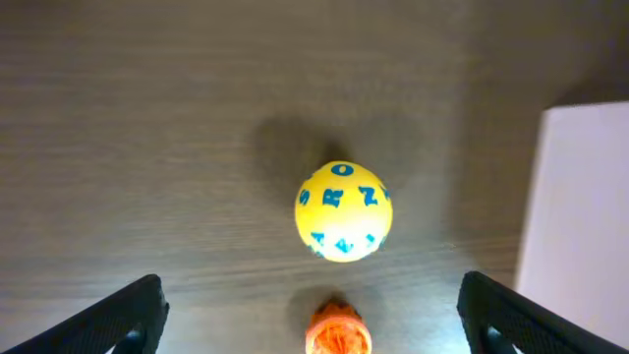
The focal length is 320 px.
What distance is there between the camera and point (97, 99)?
0.766ft

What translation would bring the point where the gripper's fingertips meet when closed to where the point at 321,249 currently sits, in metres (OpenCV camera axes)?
(0.005, 0.011, 0.106)

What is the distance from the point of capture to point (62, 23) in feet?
0.738

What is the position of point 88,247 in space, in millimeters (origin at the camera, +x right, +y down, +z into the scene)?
(-179, 55, 249)

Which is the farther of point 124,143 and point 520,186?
point 520,186

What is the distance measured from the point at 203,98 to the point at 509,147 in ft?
0.798

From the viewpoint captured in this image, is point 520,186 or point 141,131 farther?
point 520,186

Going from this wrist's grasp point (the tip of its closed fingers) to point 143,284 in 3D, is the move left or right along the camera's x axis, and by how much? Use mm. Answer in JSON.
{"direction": "left", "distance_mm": 45}

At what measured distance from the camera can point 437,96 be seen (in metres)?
0.247

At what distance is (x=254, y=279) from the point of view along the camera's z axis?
0.261 m

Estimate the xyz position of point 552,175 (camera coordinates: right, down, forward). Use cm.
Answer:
(17.6, -0.2, 23.4)

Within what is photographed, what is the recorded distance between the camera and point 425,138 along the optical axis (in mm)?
251

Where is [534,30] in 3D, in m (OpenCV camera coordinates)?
(0.168, -0.114, 0.244)

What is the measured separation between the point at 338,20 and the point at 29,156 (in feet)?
0.828

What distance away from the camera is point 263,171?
248mm

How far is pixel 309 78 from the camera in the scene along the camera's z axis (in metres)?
0.240

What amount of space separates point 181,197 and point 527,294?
0.933ft

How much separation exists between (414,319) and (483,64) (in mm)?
216

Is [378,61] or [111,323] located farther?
[378,61]

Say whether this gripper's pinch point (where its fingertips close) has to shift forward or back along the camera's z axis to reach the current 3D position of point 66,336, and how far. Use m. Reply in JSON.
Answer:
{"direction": "back", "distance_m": 0.035}

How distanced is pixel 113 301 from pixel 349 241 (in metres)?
0.137

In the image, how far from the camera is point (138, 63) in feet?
0.760

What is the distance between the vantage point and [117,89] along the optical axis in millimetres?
233

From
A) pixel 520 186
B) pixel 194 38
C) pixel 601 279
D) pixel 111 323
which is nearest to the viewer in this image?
pixel 111 323

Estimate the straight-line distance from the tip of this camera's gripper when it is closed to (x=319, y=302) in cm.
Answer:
18.6

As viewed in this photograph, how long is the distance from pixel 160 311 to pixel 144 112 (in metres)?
0.187

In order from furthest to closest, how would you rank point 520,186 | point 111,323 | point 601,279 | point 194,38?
point 520,186, point 194,38, point 601,279, point 111,323
